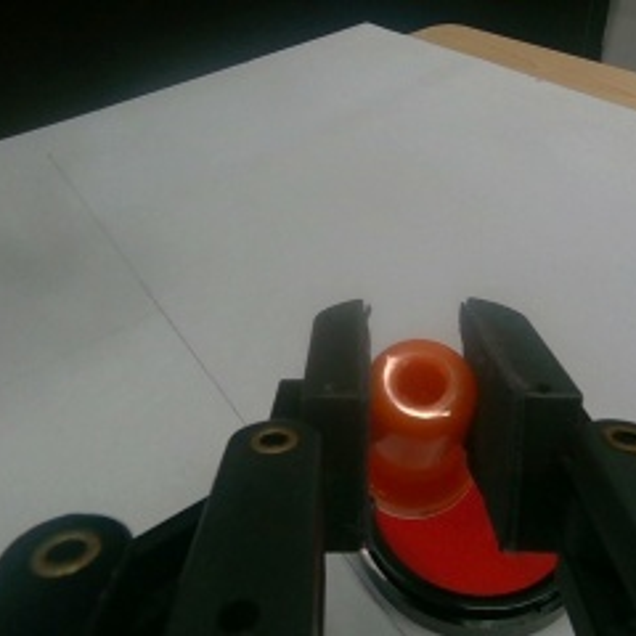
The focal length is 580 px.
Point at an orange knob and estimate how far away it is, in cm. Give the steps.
Pixel: (422, 377)
Edges: (420, 516), (425, 341)
Span in the image = sqrt((425 - 420)**2 + (516 - 341)**2) = 175 px
Physical span ~ 2.9 cm
Distance from the camera = focal length * physical span / span in the image = 580 * 2.9 / 175 = 9.6 cm
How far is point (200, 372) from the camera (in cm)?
21.9
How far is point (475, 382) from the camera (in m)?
0.09
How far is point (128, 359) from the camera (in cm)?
22.8
